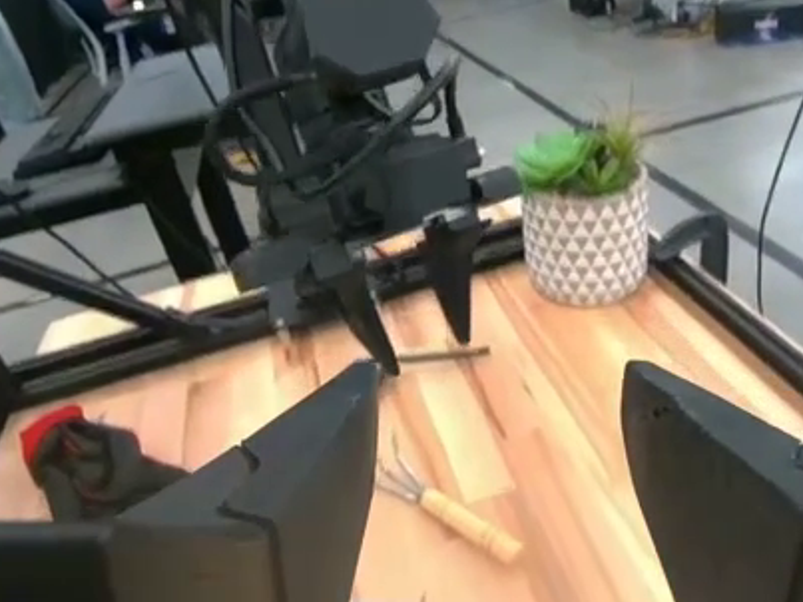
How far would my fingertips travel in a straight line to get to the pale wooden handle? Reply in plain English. I'd put it at 387 mm.
